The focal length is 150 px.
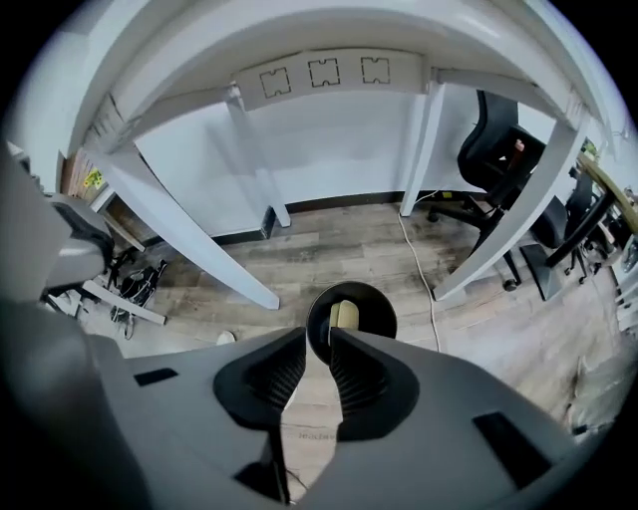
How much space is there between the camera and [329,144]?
629 mm

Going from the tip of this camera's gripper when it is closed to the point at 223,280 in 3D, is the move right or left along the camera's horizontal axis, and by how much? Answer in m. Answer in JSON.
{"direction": "left", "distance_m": 0.257}

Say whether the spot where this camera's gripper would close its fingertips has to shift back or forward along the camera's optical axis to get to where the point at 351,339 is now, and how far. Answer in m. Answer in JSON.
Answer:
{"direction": "back", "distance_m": 0.020}

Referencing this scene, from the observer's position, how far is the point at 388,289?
61.9 cm

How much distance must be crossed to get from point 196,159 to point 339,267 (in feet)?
2.660

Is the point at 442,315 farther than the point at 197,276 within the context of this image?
No

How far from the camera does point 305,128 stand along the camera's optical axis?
1.846ft

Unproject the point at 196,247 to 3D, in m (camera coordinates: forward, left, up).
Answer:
(0.271, 0.258, 0.013)

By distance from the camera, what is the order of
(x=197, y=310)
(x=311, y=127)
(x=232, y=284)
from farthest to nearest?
(x=197, y=310)
(x=311, y=127)
(x=232, y=284)

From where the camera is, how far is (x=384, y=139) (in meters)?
0.594

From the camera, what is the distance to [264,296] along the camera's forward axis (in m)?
0.546

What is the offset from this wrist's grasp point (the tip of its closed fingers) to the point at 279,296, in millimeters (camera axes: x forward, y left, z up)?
(574, 172, -148)

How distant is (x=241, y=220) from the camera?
2.580 feet

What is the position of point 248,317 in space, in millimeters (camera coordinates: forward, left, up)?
(641, 324, -300)

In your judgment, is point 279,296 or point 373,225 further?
point 373,225

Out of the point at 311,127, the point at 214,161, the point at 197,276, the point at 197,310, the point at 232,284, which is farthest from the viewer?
the point at 197,276

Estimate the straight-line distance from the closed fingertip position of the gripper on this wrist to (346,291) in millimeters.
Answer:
346

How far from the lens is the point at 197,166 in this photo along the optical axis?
501 millimetres

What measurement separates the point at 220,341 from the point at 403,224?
113.0 centimetres

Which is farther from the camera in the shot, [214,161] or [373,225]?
[373,225]

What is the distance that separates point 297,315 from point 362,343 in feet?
1.941

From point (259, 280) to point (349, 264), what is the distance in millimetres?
463

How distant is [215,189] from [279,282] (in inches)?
21.77

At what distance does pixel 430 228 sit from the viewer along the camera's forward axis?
2.482 ft

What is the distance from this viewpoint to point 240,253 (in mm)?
868

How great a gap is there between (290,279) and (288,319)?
191 mm

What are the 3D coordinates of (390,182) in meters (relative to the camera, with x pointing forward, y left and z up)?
(0.791, -0.428, 0.419)
